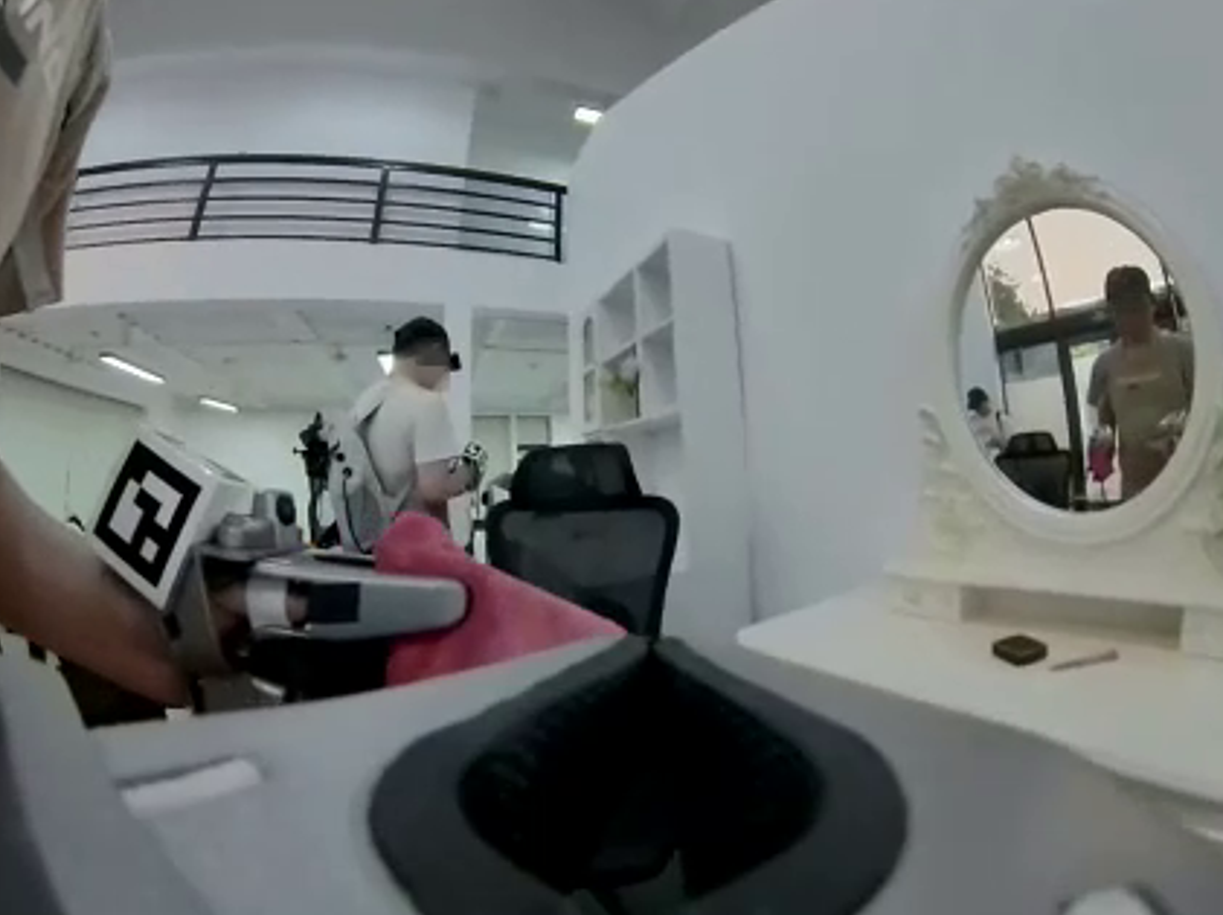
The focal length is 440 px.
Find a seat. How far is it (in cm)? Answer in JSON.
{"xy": [576, 530], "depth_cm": 118.5}
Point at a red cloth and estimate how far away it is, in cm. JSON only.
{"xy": [512, 617], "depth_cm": 21.4}
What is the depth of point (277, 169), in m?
2.60
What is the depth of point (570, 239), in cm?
348.2
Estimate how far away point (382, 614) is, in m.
0.18
